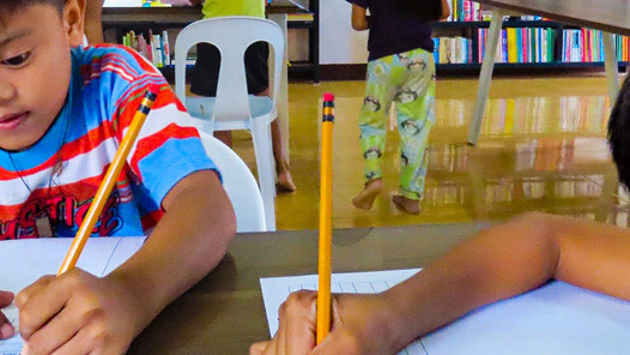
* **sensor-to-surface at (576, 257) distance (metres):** 0.701
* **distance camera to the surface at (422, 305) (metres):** 0.640
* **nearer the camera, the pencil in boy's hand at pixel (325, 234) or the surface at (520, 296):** pencil in boy's hand at pixel (325, 234)
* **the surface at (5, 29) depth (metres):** 0.811
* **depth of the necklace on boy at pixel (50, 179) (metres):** 0.887
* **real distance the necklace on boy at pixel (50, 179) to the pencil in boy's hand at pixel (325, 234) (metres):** 0.379
